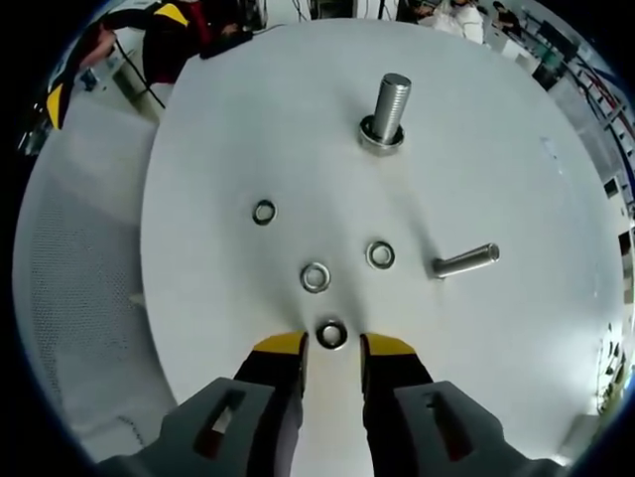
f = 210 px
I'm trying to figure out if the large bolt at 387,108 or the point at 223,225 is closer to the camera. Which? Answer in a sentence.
In the comparison between the large bolt at 387,108 and the point at 223,225, the closer to the camera is the large bolt at 387,108.
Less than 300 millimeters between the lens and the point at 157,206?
yes
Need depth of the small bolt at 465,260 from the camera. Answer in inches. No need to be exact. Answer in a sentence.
Seen from the camera, the small bolt at 465,260 lies at a depth of 4 inches.
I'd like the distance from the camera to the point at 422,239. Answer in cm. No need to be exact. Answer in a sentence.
Measured from the camera, the point at 422,239 is 13 centimeters away.
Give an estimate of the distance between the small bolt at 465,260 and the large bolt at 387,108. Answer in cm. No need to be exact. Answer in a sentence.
The 3D distance between the small bolt at 465,260 and the large bolt at 387,108 comes to 10 centimeters.
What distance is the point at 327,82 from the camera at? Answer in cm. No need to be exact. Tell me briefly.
The depth of the point at 327,82 is 18 centimeters.
